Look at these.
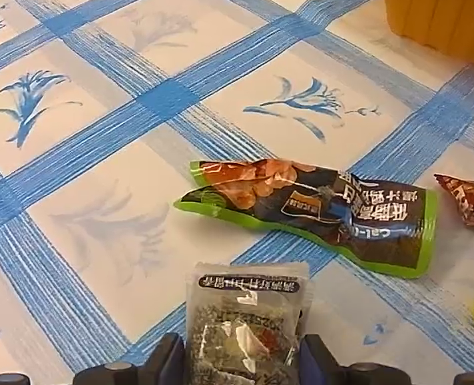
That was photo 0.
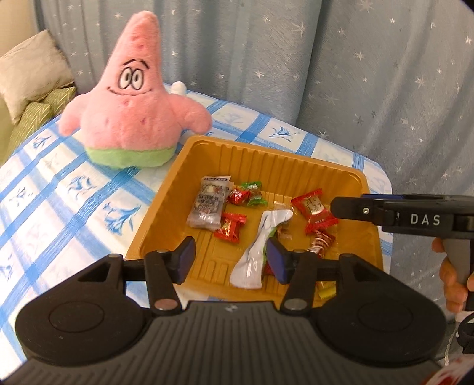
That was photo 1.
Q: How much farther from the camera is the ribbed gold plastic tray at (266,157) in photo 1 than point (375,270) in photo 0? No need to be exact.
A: 103 millimeters
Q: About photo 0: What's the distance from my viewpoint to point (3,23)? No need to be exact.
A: Approximately 334 millimeters
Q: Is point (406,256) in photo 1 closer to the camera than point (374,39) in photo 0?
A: Nope
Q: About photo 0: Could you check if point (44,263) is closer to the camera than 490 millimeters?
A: Yep
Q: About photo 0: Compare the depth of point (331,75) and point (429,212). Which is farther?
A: Point (331,75)
